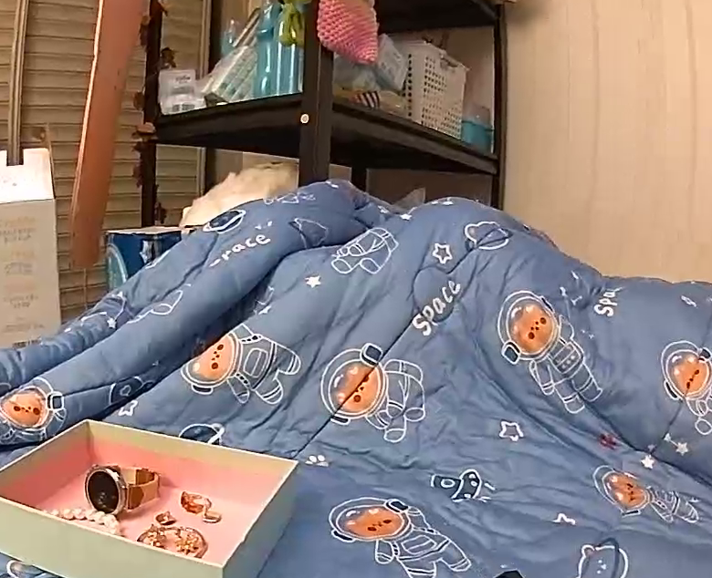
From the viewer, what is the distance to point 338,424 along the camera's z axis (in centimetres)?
53.0

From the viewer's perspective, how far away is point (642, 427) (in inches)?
20.52

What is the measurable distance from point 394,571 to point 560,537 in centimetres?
14.9

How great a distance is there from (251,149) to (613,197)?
0.91 m

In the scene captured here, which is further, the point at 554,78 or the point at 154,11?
the point at 554,78

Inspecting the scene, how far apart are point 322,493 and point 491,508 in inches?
5.82

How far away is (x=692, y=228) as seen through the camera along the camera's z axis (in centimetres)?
121.3

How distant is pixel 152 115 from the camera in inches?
44.45

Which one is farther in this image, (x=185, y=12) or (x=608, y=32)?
(x=185, y=12)

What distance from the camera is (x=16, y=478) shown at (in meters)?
0.34

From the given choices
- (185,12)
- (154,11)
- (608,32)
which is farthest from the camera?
(185,12)

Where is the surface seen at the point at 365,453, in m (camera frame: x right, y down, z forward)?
(0.011, 0.155, 0.516)

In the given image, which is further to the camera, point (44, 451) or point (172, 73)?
point (172, 73)

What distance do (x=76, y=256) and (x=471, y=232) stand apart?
0.65m

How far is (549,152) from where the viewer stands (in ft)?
4.71

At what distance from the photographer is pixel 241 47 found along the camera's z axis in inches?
42.32

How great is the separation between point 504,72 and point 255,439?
1328 millimetres

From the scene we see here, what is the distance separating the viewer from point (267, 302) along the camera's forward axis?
632 mm

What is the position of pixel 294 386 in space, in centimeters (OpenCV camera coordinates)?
(-6.0, 9.4, 53.7)

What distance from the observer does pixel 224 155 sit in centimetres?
216.4

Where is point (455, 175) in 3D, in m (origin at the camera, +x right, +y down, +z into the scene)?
(0.287, -0.332, 1.581)

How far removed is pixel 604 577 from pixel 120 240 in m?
0.73

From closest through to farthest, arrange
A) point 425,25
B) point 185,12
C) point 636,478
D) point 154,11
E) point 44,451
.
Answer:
1. point 44,451
2. point 636,478
3. point 154,11
4. point 425,25
5. point 185,12
